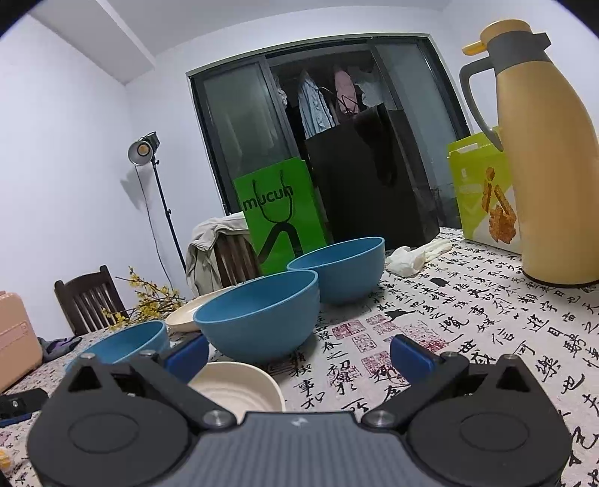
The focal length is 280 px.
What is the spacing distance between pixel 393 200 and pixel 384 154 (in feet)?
0.358

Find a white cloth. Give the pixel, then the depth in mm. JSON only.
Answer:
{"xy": [416, 255], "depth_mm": 435}

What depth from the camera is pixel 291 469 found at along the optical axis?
0.134 ft

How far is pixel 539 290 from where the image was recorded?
0.230m

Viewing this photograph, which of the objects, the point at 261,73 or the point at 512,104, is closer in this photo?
the point at 512,104

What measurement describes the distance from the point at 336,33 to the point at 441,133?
1389 millimetres

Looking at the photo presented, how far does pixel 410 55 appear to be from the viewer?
200.6 cm

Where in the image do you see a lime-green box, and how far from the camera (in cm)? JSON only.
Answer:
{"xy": [482, 198], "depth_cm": 40.8}

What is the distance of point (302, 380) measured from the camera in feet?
0.814

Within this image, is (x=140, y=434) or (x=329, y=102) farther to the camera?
(x=329, y=102)

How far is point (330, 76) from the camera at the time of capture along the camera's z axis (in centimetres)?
247.9

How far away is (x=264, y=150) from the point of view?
2133mm

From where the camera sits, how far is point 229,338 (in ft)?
0.847

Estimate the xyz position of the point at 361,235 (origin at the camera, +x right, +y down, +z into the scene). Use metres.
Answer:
(0.154, -0.089, 0.690)

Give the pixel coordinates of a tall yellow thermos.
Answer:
[543,161]

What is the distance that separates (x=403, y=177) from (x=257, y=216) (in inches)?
14.10

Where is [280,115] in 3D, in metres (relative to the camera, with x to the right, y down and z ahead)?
(-0.165, -1.286, 2.050)

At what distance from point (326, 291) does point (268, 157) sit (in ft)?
6.690

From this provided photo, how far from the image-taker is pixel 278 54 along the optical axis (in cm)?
197.4

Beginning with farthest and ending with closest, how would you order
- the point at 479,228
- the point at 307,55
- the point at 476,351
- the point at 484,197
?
the point at 307,55 → the point at 479,228 → the point at 484,197 → the point at 476,351
